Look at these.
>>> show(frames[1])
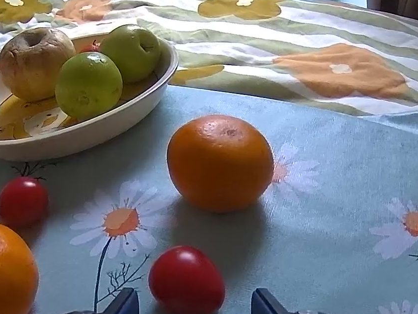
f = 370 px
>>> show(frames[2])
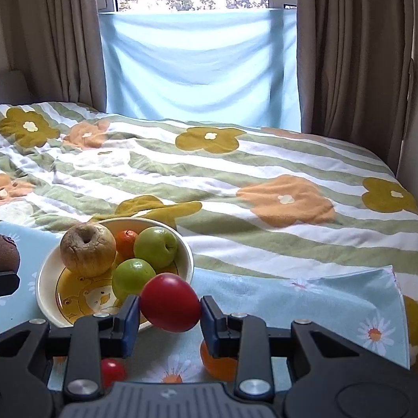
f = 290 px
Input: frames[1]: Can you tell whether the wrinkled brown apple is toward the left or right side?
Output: left
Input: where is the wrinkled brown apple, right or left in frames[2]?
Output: left
